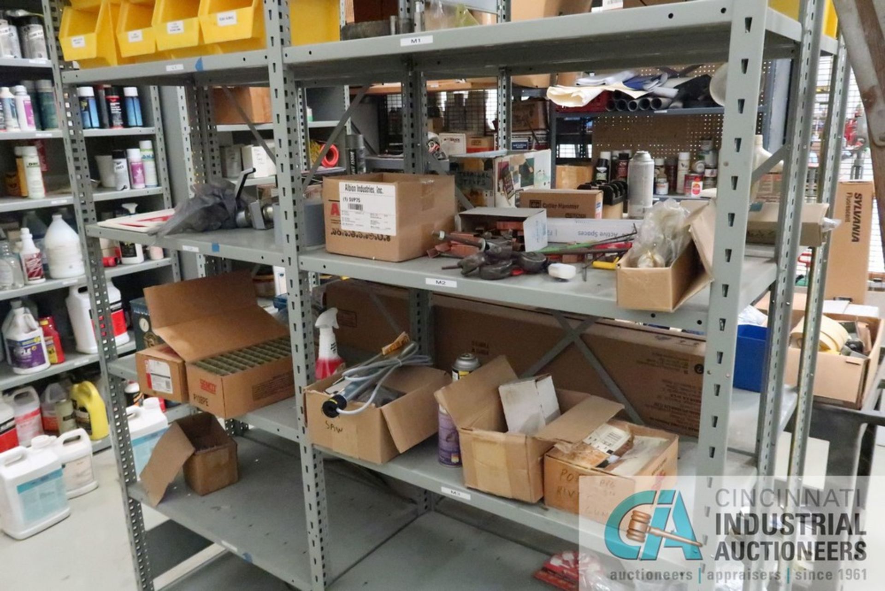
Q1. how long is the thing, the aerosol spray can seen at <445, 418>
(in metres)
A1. 0.22 metres.

